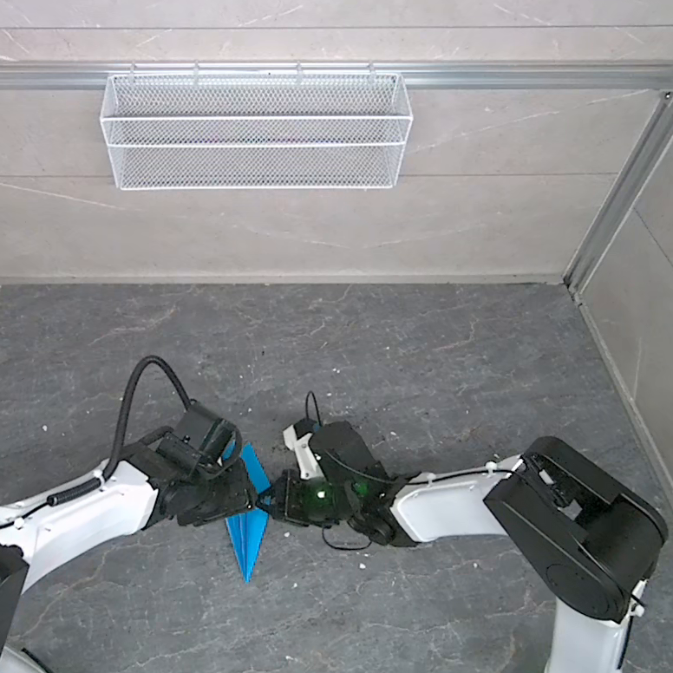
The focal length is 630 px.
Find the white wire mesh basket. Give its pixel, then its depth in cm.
(189, 140), 103.0 cm
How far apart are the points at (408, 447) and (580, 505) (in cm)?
43.6
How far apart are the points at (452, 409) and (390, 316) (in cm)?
21.9
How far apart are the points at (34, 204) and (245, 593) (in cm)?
75.3
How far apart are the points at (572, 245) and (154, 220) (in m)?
0.805
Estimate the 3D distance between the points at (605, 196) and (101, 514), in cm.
104.5
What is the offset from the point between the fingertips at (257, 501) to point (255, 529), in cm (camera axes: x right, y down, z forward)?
-0.3, 3.3, -2.6
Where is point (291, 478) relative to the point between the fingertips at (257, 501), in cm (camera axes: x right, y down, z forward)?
4.5, -5.3, -8.4
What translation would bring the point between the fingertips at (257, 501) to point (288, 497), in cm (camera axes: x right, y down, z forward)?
4.0, -3.2, -9.9
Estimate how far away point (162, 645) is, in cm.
81.7
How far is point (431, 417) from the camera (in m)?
1.039
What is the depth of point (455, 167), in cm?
109.0
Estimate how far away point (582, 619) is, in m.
0.551
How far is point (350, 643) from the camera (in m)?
0.818
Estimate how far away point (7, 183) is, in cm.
110.0
